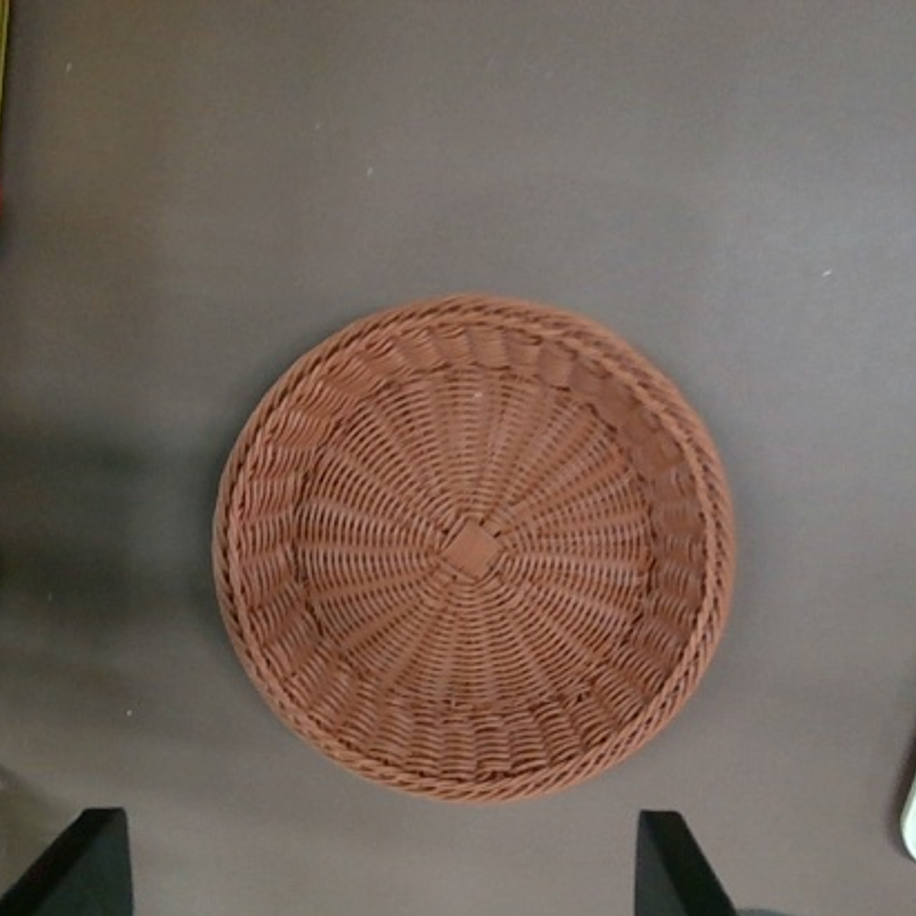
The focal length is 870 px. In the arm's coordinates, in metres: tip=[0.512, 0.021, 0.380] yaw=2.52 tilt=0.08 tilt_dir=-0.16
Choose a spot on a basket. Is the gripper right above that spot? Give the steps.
Basket: pixel (475, 533)
Going straight down, the gripper lands at: (474, 512)
Error right in the image: about 0.001 m
Error up in the image: about -0.013 m
Image right, in the arm's axes = (cos(yaw), sin(yaw)) = (cos(2.52), sin(2.52)) = (-0.813, 0.582)
Image up, in the arm's axes = (-sin(yaw), cos(yaw)) = (-0.582, -0.813)
Move = error right * image right + error up * image up = 0.001 * (-0.813, 0.582) + (-0.013) * (-0.582, -0.813) = (0.007, 0.011) m
New position = tip + move = (0.512, 0.021) + (0.007, 0.011) = (0.519, 0.032) m
Distance to move = sqrt(0.007^2 + 0.011^2) = 0.013 m
Lined up (within 0.02 m)? 0.013 < 0.02, so yes
